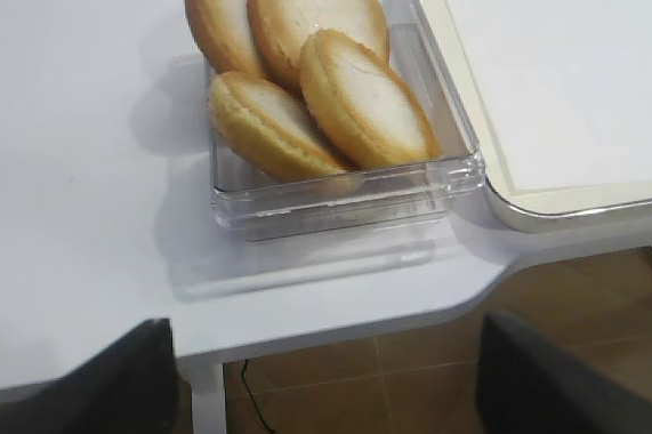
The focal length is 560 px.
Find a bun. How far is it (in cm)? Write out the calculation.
Location: (324, 97)
Edge pixels: (310, 37), (407, 164)
Apparent span = sqrt((407 - 310)^2 + (164 - 37)^2) = 160 px
Physical span ≈ 8.4 cm
Distance = focal length * physical span / apparent span = 560 * 8.4 / 160 = 29.4 cm
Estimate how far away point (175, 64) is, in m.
0.403
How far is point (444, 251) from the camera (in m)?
0.302
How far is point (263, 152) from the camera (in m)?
0.267
